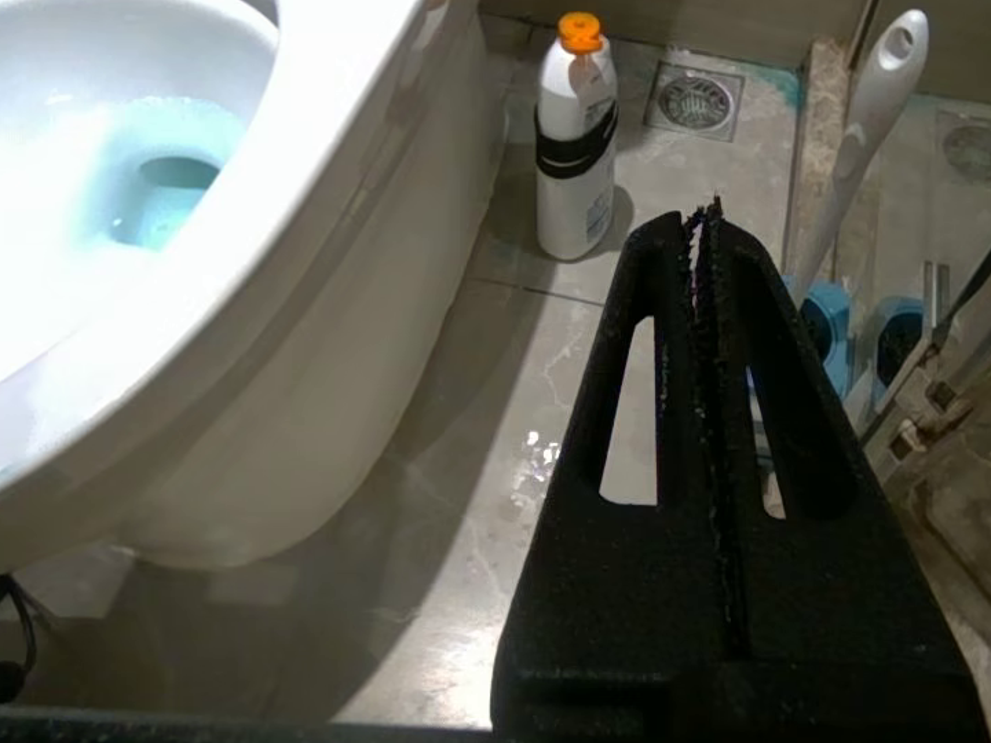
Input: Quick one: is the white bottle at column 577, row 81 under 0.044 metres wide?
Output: no
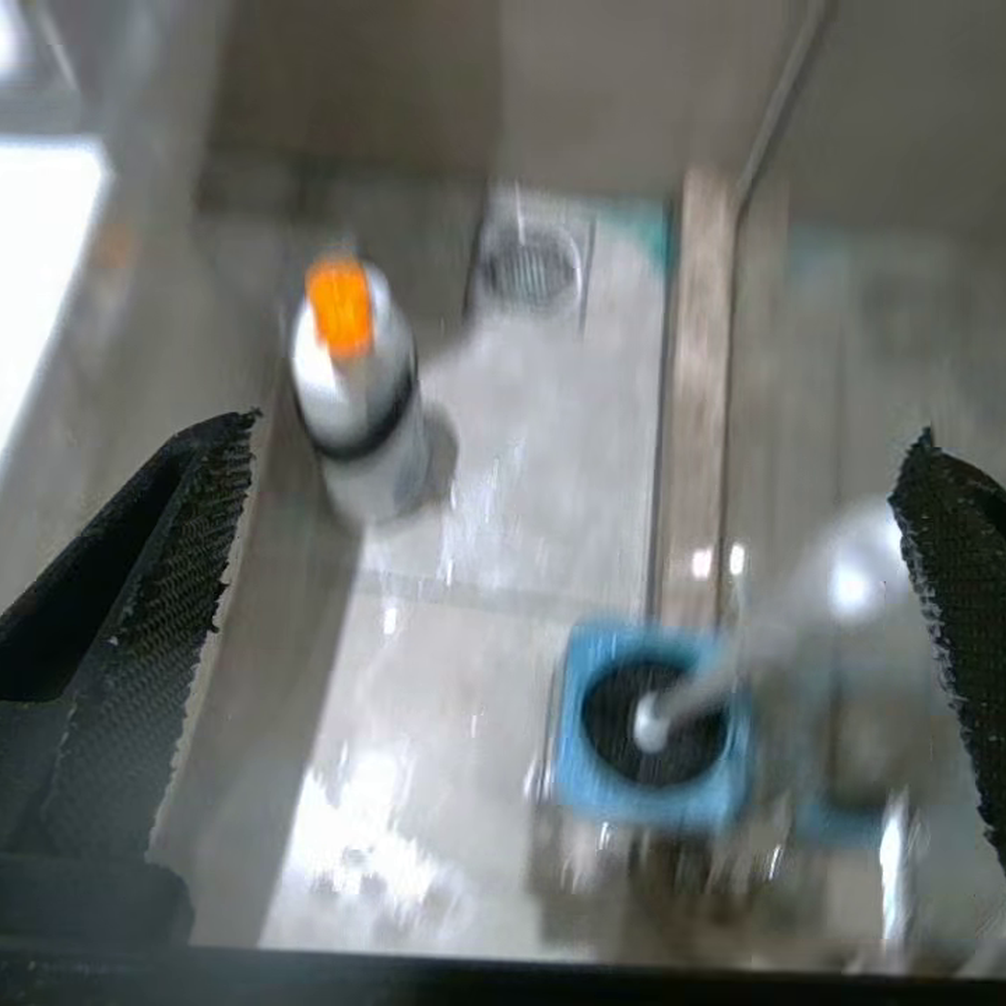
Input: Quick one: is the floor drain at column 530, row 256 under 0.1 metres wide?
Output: yes
